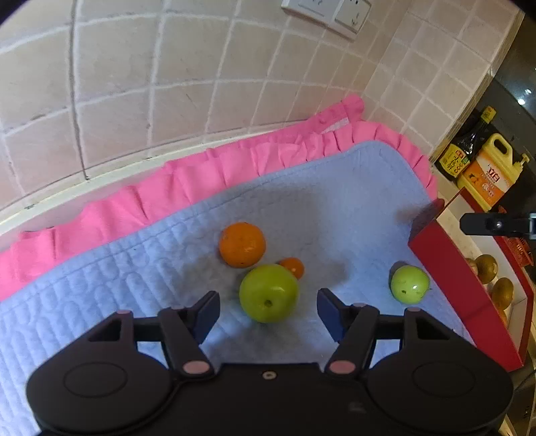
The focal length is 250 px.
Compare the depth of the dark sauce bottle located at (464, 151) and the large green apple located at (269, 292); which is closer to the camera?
large green apple

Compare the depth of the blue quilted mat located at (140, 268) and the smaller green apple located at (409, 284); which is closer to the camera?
blue quilted mat

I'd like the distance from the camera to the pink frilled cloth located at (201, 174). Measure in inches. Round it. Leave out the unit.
10

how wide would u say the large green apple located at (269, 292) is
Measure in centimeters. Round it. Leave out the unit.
5

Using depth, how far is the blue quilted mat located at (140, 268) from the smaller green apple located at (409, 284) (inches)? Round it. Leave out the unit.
11

